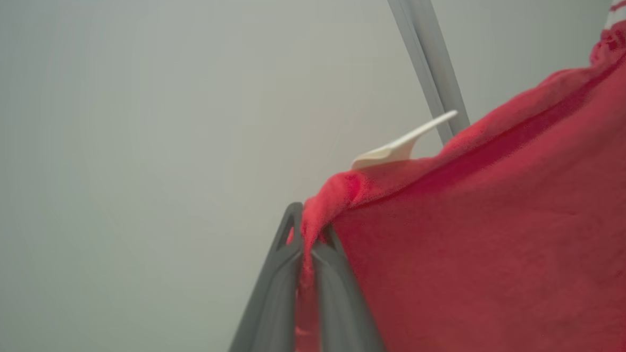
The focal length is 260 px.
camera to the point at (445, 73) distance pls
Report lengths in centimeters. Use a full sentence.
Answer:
From where the picture was taken, the point at (445, 73) is about 47.3 centimeters away.
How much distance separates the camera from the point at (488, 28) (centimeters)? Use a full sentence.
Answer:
The range from the camera to the point at (488, 28) is 47.0 centimeters.
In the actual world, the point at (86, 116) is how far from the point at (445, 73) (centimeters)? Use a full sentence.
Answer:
distance from the point at (86, 116) to the point at (445, 73) is roughly 57.5 centimeters
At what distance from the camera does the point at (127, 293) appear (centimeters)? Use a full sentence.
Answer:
Measured from the camera, the point at (127, 293) is 41.1 centimeters away.
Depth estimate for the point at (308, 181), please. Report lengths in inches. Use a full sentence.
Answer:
Along the camera's viewing axis, the point at (308, 181) is 17.6 inches out.
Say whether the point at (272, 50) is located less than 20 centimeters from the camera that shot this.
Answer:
no
